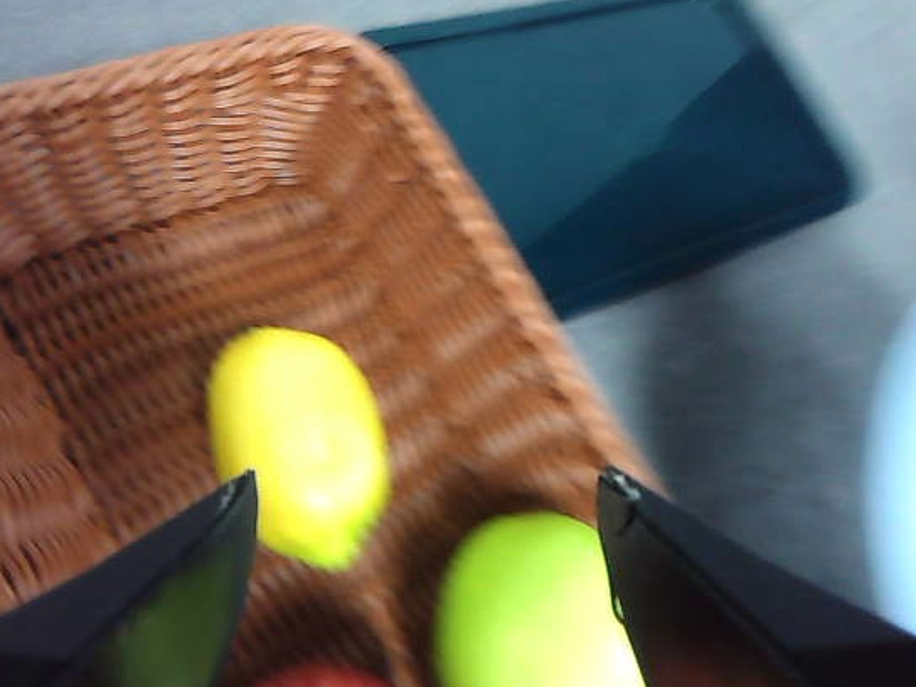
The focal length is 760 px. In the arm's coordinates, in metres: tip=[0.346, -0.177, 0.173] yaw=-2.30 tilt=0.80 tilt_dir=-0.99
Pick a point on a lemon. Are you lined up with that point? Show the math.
Lemon: at (298, 442)
Where the gripper would land if lowered vertically: (320, 586)
Error right in the picture ≈ -0.016 m
Error up in the picture ≈ 0.037 m
Picture right, in the arm's axes = (cos(yaw), sin(yaw)) = (cos(-2.30), sin(-2.30)) = (-0.666, -0.746)
Picture up, in the arm's axes = (-sin(yaw), cos(yaw)) = (0.746, -0.666)
Move = error right × picture right + error up × picture up = -0.016 × (-0.666, -0.746) + 0.037 × (0.746, -0.666) = (0.038, -0.013) m
Goal = tip + move = (0.346, -0.177) + (0.038, -0.013) = (0.384, -0.190) m
Distance to move = √(0.038² + (-0.013)²) = 0.040 m
Lined up (within 0.02 m)? 0.040 ≥ 0.02, so no
